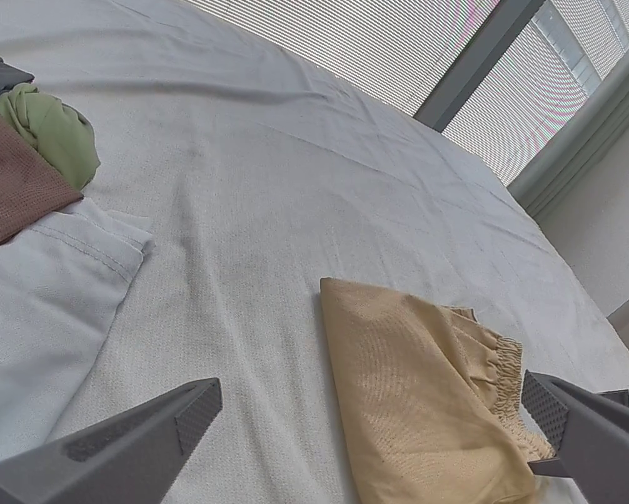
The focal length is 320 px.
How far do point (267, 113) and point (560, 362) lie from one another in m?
0.674

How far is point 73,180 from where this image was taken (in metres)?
0.230

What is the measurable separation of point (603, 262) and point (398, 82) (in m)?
1.551

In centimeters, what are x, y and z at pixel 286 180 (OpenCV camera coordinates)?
(-3.9, -9.5, 43.0)

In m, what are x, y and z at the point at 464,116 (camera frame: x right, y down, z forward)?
(0.696, -0.635, 1.338)

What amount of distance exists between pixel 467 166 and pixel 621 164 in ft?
4.093

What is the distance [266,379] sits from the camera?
24.5 centimetres

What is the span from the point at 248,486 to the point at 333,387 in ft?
0.350

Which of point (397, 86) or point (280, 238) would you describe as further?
point (397, 86)

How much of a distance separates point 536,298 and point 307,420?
60.0 centimetres

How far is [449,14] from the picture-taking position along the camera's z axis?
1.053 metres

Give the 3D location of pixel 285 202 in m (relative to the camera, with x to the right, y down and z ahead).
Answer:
(-0.037, -0.061, 0.399)

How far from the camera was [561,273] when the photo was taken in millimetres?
858

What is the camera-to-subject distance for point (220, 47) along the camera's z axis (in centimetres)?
66.6

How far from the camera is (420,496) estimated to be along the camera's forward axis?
18.9 cm

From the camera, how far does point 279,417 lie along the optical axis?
0.747 ft

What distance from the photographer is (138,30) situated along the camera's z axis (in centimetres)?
50.0

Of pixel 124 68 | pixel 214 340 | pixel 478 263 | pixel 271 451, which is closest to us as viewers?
pixel 271 451

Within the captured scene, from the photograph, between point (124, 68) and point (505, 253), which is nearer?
point (124, 68)

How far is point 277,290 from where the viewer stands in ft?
1.008

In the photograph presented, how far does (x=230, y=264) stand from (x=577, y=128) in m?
1.916

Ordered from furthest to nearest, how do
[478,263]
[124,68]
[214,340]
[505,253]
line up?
1. [505,253]
2. [478,263]
3. [124,68]
4. [214,340]

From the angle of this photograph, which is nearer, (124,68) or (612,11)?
(124,68)
